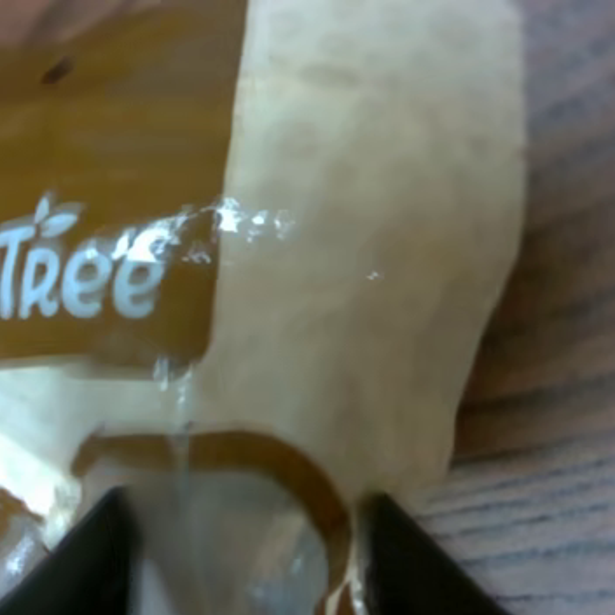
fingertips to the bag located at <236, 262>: 4.6 centimetres
